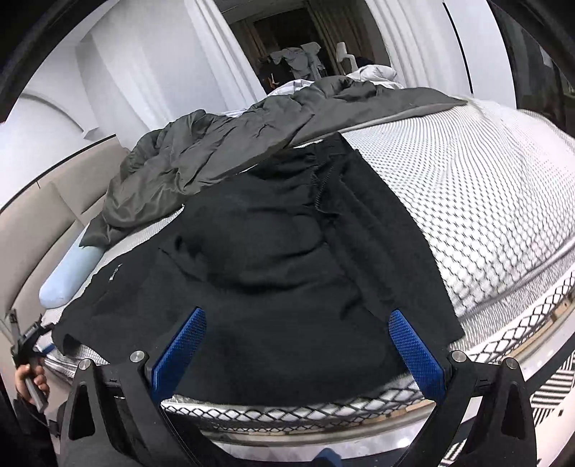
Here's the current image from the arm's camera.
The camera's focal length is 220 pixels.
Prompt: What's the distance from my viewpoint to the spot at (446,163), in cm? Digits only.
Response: 26.6

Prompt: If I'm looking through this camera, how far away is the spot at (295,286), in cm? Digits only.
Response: 17.0

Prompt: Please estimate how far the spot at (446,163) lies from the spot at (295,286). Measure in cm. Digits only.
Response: 30.3

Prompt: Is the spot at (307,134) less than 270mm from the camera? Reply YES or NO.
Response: NO

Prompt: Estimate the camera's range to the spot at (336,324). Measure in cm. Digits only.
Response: 14.5

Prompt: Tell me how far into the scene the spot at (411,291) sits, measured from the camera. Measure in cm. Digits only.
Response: 13.8

